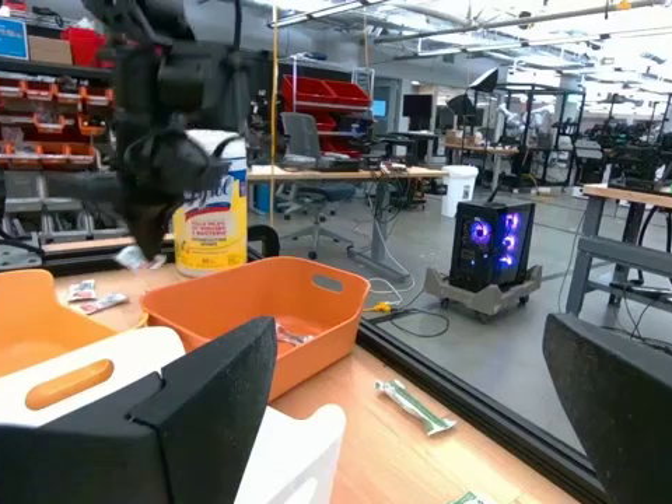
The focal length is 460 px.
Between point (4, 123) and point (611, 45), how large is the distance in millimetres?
5439

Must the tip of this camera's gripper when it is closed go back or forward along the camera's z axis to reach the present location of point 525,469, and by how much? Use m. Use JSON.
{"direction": "forward", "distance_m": 0.223}

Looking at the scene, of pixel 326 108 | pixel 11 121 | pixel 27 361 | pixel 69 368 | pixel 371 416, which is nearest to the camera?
pixel 69 368

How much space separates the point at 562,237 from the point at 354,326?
13.311 ft

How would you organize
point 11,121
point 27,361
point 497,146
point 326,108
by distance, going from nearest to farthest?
point 27,361
point 11,121
point 326,108
point 497,146

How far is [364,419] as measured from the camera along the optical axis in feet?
1.261

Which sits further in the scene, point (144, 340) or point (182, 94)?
point (182, 94)

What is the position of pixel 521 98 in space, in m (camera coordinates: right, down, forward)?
(2.105, -1.738, 5.007)

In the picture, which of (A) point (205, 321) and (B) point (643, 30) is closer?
(A) point (205, 321)

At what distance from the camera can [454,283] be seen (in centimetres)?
258.6

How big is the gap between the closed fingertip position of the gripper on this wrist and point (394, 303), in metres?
2.589

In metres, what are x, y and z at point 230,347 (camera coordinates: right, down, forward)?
(-0.020, 0.018, 0.086)

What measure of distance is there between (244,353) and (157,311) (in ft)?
1.289

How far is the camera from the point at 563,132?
479.4 centimetres

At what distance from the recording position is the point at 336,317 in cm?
51.9

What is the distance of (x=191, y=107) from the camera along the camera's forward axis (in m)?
0.436

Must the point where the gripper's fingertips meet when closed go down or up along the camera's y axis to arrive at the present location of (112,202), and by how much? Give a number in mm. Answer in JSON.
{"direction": "up", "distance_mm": 65}

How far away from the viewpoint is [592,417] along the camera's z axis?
3.29 inches

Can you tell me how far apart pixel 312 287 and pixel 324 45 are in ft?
16.783

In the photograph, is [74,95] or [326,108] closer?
[74,95]

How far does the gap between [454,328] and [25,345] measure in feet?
7.012

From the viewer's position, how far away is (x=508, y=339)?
89.52 inches

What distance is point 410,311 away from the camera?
2498mm

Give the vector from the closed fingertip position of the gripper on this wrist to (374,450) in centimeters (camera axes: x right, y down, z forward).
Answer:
(1.3, 13.6, 24.3)

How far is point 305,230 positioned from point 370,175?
3.447 feet

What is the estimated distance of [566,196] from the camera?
16.031 feet

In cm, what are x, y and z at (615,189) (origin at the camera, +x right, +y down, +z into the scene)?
(108.5, -24.2, 168.9)
